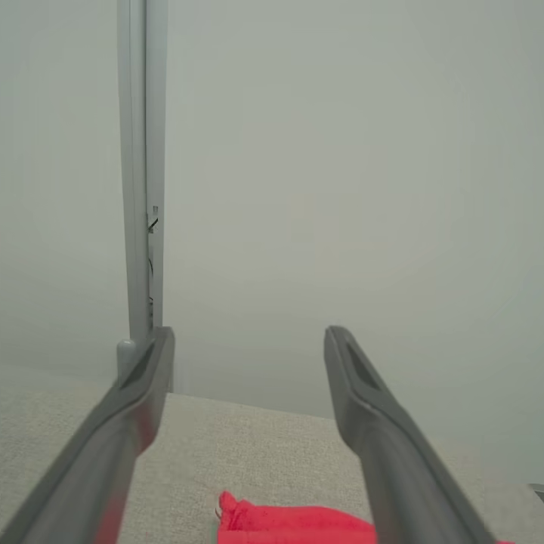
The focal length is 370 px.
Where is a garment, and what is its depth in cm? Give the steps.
Pixel: (288, 521)
Opposite edges: (220, 517), (356, 517)
Size in pixels = 356 − 220 = 136 px
Physical size ≈ 8.3 cm
Distance = focal length × physical size / size in pixels = 370 × 8.3 / 136 = 22.6 cm
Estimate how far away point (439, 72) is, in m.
0.485
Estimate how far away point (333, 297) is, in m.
0.625
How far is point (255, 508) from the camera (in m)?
0.227
